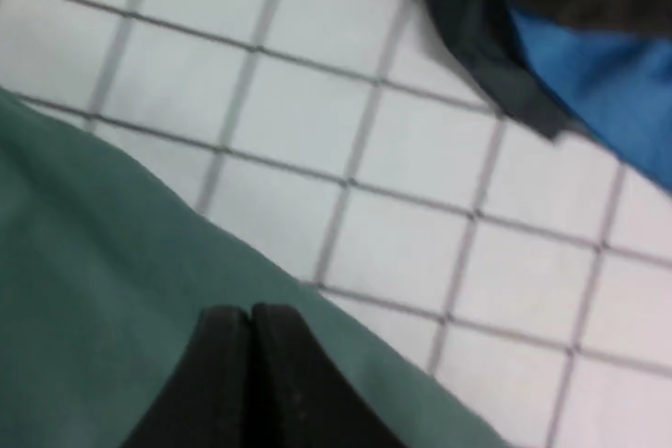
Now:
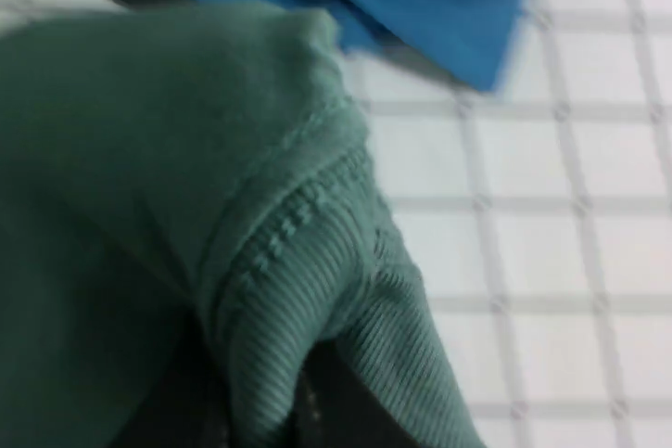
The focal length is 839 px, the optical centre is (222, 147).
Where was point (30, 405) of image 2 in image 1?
out of view
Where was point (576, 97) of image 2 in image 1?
out of view
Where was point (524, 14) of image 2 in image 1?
out of view
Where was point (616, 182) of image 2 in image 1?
out of view
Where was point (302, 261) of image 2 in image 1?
moved
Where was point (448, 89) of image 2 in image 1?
out of view
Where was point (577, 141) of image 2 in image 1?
out of view
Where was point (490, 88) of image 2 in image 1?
out of view
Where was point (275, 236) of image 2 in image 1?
moved
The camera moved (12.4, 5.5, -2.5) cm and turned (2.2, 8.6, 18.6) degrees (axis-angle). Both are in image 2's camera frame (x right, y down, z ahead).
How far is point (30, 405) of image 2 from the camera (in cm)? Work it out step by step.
Match in image 1: out of view, so can't triangulate
Estimated depth ≈ 27.6 cm
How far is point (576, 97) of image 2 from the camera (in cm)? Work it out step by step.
Match in image 1: out of view, so can't triangulate
Estimated depth ≈ 36.8 cm
